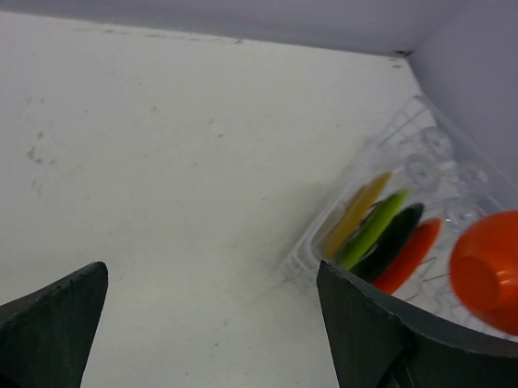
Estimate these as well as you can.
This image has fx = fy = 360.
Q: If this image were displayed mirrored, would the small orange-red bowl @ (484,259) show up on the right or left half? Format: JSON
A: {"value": "left"}
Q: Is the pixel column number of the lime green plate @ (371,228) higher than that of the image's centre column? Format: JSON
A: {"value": "yes"}
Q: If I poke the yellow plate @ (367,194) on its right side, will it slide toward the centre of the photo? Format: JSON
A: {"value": "yes"}
